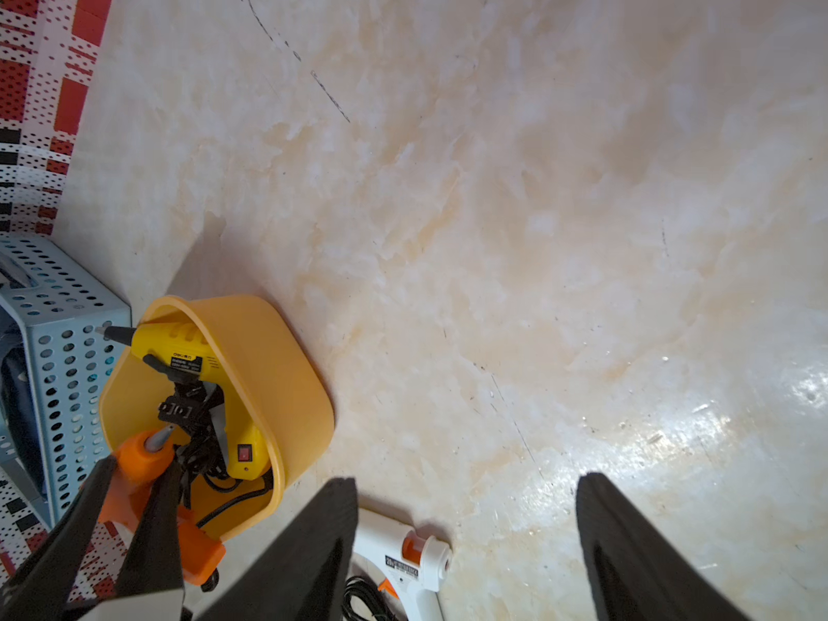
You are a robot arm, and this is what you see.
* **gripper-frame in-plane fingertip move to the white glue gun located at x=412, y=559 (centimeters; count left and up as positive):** +3.8, -19.0
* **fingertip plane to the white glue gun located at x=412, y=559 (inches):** 3.7
